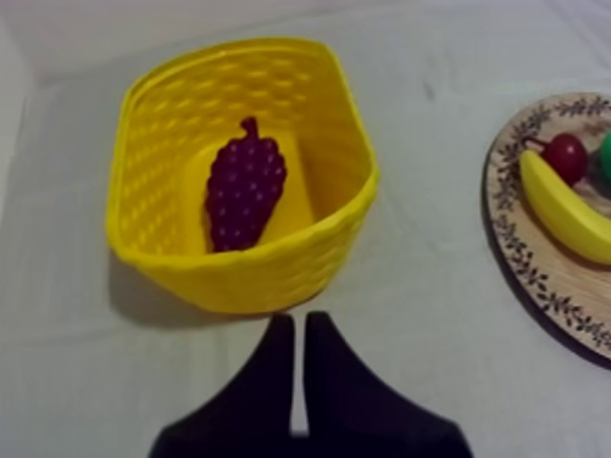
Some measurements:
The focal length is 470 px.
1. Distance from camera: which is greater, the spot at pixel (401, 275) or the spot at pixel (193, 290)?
the spot at pixel (401, 275)
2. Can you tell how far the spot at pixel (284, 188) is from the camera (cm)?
44.7 cm
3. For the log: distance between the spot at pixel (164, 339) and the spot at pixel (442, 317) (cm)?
23.0 cm
